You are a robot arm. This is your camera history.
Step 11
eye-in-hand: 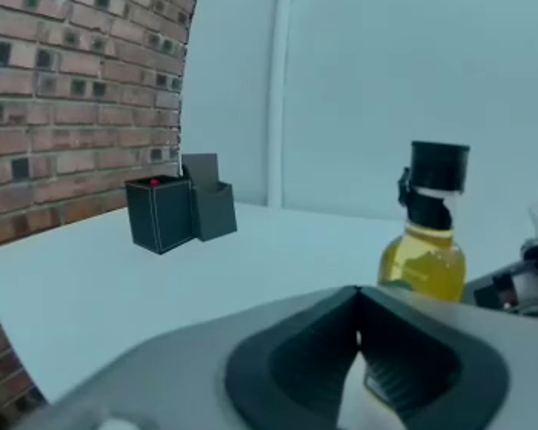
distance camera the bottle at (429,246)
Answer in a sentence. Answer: It's about 10.6 centimetres away.
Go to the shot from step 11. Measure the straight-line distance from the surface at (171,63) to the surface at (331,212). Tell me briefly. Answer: Somewhere around 69.8 centimetres.
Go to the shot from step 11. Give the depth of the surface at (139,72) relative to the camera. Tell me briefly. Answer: Somewhere near 60.3 centimetres.
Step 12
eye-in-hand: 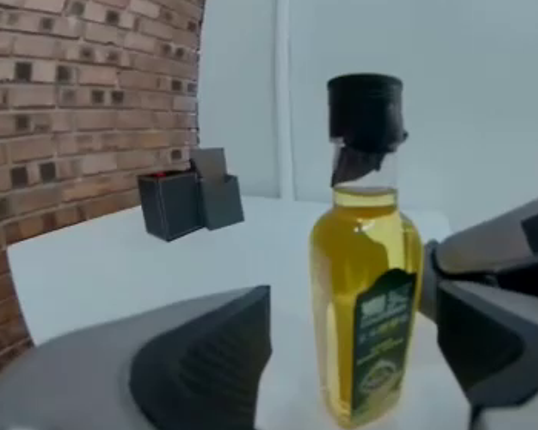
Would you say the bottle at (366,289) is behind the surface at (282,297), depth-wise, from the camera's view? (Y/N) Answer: N
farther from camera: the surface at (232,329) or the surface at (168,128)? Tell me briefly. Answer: the surface at (168,128)
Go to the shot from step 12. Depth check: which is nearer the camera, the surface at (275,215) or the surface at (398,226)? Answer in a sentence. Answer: The surface at (398,226) is nearer.
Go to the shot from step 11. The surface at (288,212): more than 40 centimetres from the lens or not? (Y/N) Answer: Y
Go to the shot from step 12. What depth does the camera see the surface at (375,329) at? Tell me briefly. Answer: Depth: 8.7 centimetres.
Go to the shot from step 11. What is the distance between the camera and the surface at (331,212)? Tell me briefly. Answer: Maybe 61.5 centimetres.
